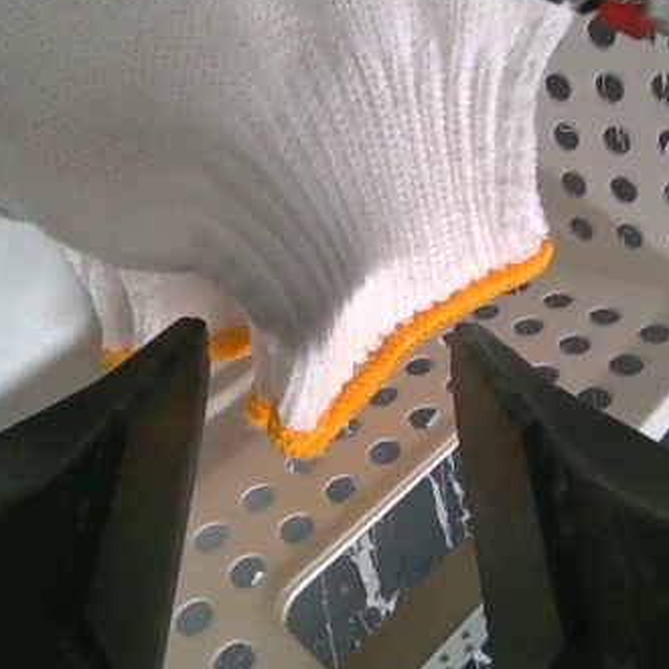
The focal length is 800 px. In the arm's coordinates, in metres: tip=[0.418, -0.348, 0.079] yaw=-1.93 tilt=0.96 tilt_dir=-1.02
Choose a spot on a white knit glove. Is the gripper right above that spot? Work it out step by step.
White knit glove: pixel (94, 78)
Where the gripper would land: (309, 330)
Gap right in the image ≈ -0.036 m
Gap up in the image ≈ 0.047 m
Image right, in the arm's axes = (cos(yaw), sin(yaw)) = (cos(-1.93), sin(-1.93)) = (-0.352, -0.936)
Image up, in the arm's axes = (-sin(yaw), cos(yaw)) = (0.936, -0.352)
Move = gap right × image right + gap up × image up = -0.036 × (-0.352, -0.936) + 0.047 × (0.936, -0.352) = (0.057, 0.017) m
New position = tip + move = (0.418, -0.348) + (0.057, 0.017) = (0.475, -0.331) m
Distance to move = √(0.057² + 0.017²) = 0.059 m
Lined up (within 0.02 m)? 0.059 ≥ 0.02, so no
